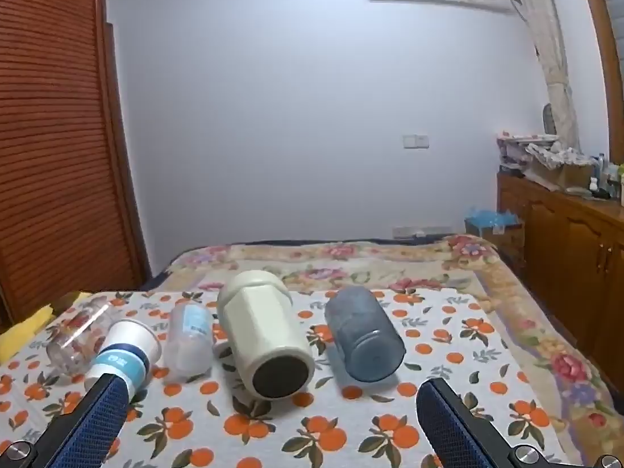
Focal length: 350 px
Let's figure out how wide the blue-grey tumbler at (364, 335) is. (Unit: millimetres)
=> 63
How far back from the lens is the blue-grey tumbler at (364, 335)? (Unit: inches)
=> 12.8
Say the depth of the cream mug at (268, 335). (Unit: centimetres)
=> 31.5
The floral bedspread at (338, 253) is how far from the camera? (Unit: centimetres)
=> 146.0
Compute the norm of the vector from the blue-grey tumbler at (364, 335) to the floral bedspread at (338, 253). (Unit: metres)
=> 1.161
